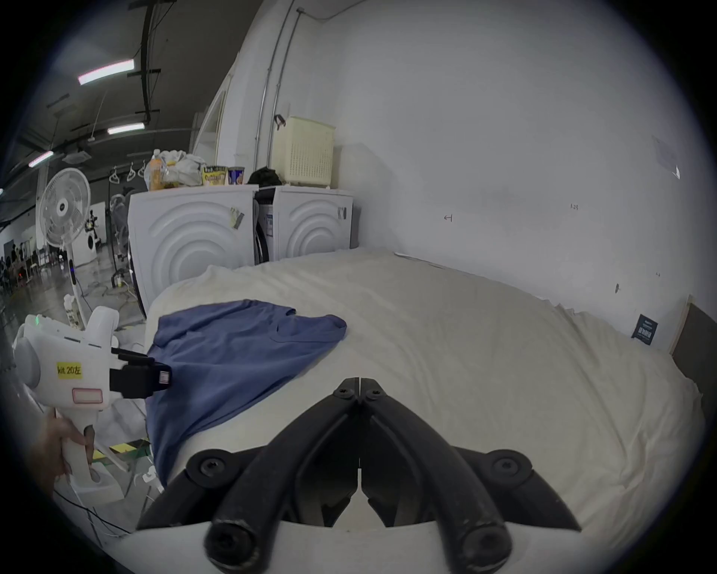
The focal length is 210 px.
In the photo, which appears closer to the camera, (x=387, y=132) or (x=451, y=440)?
(x=451, y=440)

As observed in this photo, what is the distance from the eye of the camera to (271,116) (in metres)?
1.38

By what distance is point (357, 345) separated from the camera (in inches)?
14.96

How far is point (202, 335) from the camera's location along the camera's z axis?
34.3 centimetres

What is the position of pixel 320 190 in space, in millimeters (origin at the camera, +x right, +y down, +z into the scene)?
(-206, -531, 1082)

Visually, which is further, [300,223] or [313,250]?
[313,250]

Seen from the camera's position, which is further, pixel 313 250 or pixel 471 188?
pixel 313 250

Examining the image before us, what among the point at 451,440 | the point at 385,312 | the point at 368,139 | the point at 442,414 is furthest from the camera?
the point at 368,139

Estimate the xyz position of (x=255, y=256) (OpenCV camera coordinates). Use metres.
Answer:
(-0.492, -0.145, 0.931)

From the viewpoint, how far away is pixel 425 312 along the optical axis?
521 millimetres

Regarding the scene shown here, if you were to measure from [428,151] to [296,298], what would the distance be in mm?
1082

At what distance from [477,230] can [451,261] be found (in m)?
0.22

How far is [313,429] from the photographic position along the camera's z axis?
0.213 feet

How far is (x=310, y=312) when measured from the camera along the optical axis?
1.567 ft

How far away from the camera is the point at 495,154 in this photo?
77.2 centimetres

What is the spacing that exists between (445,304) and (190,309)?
0.67 metres

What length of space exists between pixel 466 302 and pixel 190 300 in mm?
822

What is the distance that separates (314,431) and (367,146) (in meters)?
1.58

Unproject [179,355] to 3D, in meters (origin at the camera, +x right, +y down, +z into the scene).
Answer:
(-0.310, 0.119, 0.269)

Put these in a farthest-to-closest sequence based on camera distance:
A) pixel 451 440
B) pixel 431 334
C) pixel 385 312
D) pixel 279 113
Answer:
pixel 279 113
pixel 385 312
pixel 431 334
pixel 451 440

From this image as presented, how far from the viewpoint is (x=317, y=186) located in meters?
1.32

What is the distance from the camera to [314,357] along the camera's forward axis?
0.34 meters

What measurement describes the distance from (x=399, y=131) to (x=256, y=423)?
1484 mm
